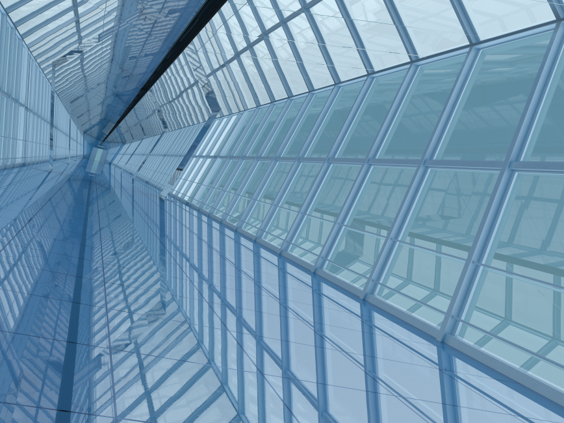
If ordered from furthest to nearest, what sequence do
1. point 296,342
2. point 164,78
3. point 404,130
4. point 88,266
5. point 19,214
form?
1. point 404,130
2. point 164,78
3. point 19,214
4. point 88,266
5. point 296,342

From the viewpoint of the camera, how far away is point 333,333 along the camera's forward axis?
6.08 meters

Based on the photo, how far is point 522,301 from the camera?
4656 centimetres

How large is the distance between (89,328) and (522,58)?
49790 millimetres

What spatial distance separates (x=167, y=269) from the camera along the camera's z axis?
725cm

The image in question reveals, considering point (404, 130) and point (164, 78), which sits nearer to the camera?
point (164, 78)

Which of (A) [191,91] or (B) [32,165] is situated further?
(B) [32,165]

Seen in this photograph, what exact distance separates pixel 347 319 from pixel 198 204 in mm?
31536

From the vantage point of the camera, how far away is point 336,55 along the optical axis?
10996mm

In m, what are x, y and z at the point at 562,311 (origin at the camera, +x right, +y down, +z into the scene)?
(21.94, 7.30, 48.14)

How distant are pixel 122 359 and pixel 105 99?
85.4 feet

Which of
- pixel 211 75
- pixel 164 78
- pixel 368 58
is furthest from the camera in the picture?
pixel 164 78

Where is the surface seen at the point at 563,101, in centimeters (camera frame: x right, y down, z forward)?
(2460, -928, 4788)

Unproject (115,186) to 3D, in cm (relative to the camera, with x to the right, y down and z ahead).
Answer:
(-726, -109, 2499)

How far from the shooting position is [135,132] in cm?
5385

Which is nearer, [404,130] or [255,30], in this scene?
[255,30]

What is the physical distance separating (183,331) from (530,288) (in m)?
46.8

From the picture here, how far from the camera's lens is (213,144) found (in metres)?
24.8

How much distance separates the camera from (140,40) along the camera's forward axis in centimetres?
1174

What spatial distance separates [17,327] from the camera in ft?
12.4

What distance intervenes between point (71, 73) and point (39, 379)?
22732 millimetres

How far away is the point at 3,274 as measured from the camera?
16.2ft

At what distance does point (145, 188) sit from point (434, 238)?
68.4 ft
